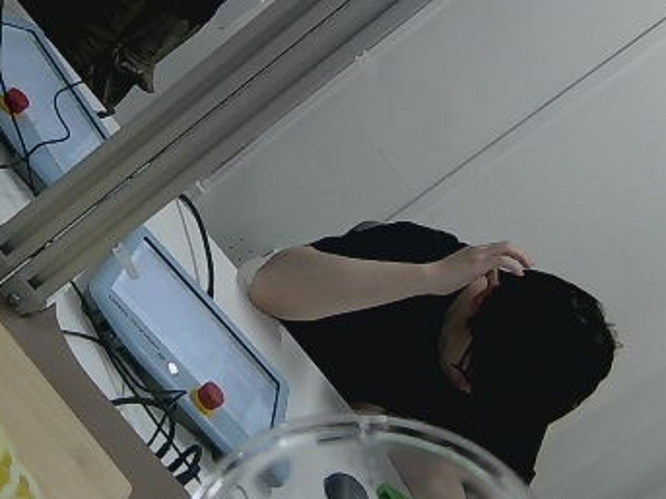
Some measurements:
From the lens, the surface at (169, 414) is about 0.933 meters away.
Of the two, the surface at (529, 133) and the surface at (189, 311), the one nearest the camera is the surface at (189, 311).
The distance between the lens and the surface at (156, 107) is 0.599 meters.
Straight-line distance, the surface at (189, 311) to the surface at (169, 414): 0.185 meters.
